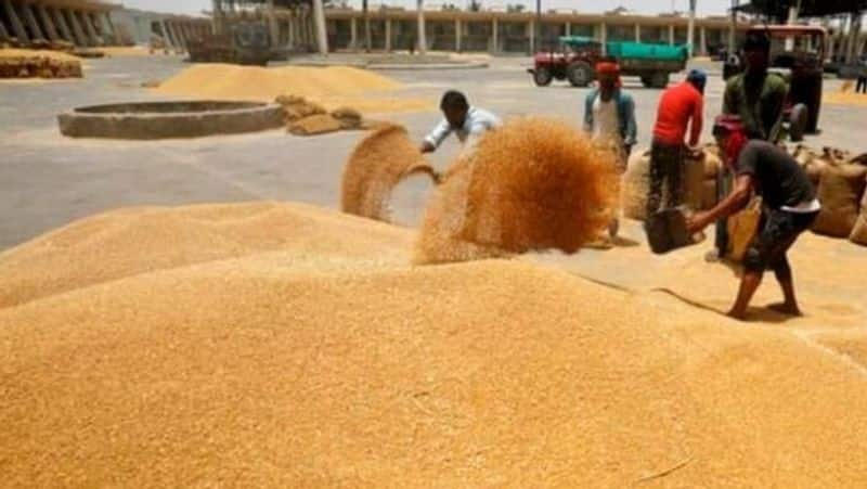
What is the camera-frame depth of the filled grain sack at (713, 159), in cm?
616.4
